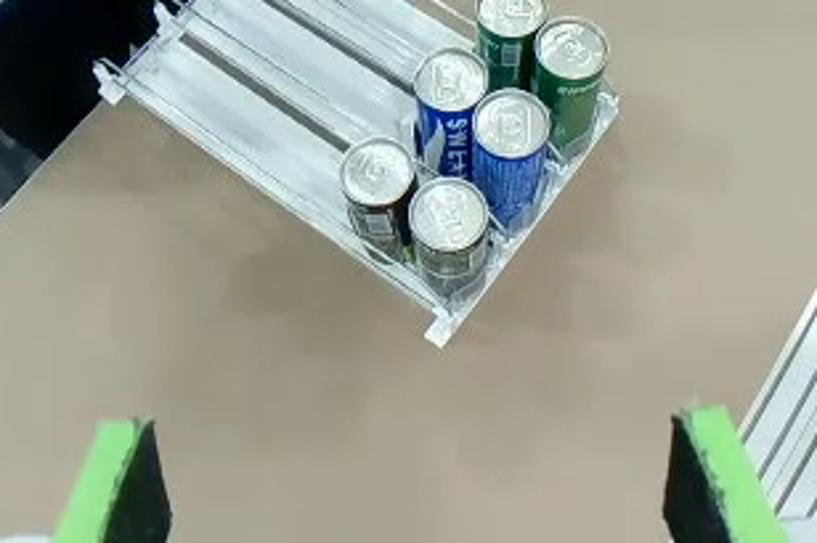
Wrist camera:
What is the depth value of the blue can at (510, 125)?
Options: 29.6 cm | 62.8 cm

62.8 cm

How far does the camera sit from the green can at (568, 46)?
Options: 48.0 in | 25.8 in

25.8 in

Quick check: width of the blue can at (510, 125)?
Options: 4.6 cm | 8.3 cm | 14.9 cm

4.6 cm

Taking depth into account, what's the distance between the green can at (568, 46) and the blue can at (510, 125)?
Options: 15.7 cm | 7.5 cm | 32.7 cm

7.5 cm

